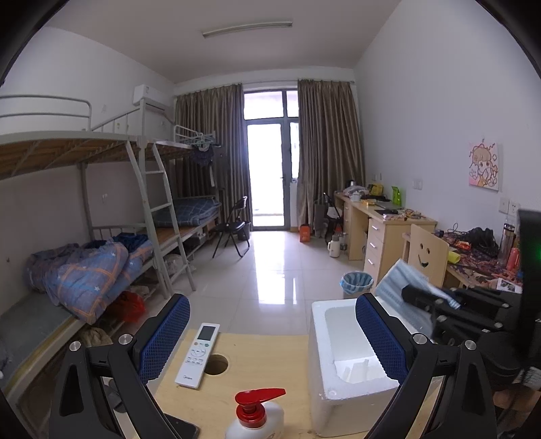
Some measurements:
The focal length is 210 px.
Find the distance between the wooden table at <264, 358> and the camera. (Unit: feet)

1.2

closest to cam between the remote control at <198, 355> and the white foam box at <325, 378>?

white foam box

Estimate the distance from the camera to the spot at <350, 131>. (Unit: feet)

9.9

